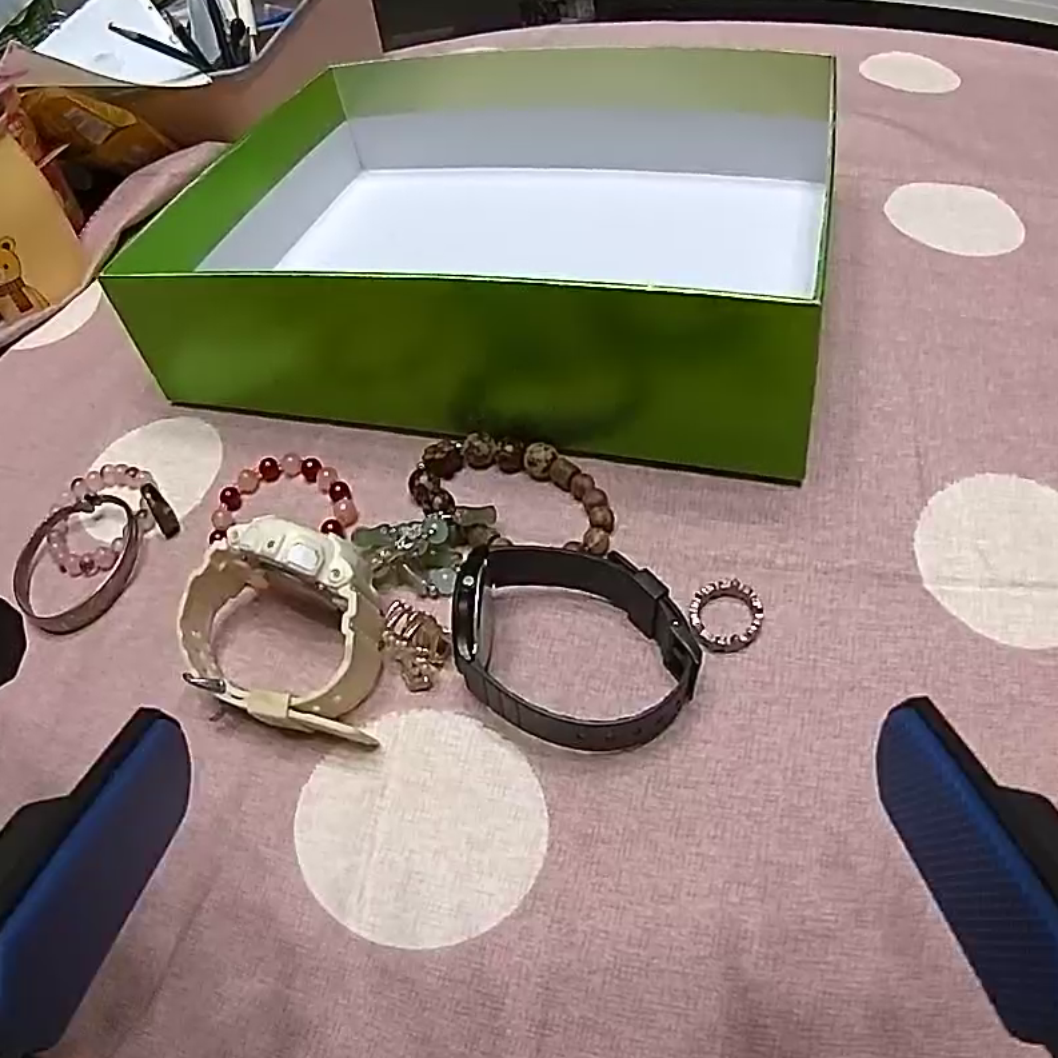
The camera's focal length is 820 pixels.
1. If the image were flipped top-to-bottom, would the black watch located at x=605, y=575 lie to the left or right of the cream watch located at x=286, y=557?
Right.
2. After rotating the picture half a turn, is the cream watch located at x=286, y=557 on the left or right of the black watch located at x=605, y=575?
Right.
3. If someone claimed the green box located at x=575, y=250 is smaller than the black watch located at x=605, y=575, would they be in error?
Yes.
